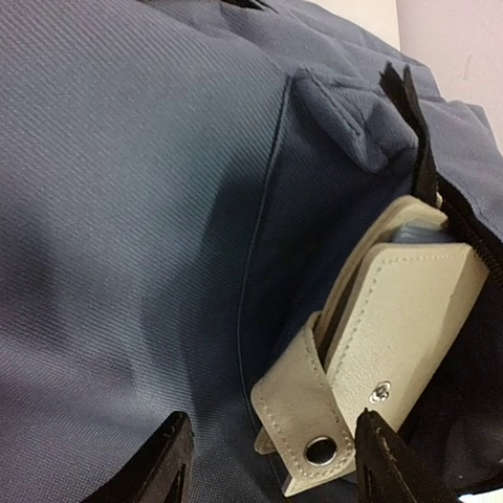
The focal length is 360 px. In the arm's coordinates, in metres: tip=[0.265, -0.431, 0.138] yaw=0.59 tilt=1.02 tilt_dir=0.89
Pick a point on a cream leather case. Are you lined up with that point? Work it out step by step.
Cream leather case: pixel (370, 351)
Going straight down, the gripper lands at: (262, 418)
Offset right in the picture ~ 0.022 m
Offset up in the picture ~ 0.019 m
Picture right, in the arm's axes = (cos(yaw), sin(yaw)) = (cos(0.59), sin(0.59)) = (0.831, 0.556)
Picture up, in the arm's axes = (-sin(yaw), cos(yaw)) = (-0.556, 0.831)
Move = offset right * picture right + offset up * picture up = 0.022 * (0.831, 0.556) + 0.019 * (-0.556, 0.831) = (0.008, 0.028) m
Target = tip + move = (0.265, -0.431) + (0.008, 0.028) = (0.273, -0.403) m
Length of the move = sqrt(0.008**2 + 0.028**2) = 0.029 m
Lined up (within 0.02 m)? 0.029 >= 0.02, so no
